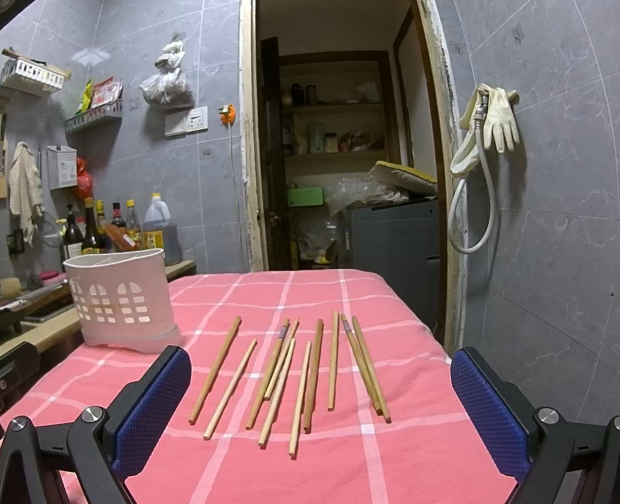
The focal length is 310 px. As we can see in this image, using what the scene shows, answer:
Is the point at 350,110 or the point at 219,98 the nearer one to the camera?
the point at 219,98

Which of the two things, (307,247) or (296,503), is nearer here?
(296,503)

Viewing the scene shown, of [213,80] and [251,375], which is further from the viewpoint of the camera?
[213,80]

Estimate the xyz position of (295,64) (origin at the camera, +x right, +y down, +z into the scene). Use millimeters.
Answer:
(-125, -1487, 2152)

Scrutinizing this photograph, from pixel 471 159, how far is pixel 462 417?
0.871 metres

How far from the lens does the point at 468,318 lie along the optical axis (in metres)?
1.059

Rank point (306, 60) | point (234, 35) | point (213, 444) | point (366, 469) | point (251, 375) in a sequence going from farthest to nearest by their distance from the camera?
point (306, 60)
point (234, 35)
point (251, 375)
point (213, 444)
point (366, 469)

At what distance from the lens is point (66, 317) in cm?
48.1

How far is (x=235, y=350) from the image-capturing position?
365 millimetres

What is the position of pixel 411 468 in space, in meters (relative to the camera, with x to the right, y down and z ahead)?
(0.064, 0.139, 0.156)

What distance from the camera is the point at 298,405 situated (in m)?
0.236

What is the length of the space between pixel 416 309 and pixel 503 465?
1.487m

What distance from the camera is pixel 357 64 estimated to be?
6.980 ft

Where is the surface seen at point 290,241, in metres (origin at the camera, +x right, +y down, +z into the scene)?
(-0.128, -0.071, 2.077)

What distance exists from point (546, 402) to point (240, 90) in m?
1.393

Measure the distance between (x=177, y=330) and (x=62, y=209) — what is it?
3.263 ft

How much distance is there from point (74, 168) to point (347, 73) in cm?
205.0

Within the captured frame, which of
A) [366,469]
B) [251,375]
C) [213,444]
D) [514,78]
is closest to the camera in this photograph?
[366,469]

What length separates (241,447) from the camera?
19.1 cm

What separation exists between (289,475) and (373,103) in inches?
94.58

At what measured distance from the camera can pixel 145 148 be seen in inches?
40.13

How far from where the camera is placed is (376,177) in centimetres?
151.7

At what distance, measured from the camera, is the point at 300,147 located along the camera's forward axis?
226.2 cm
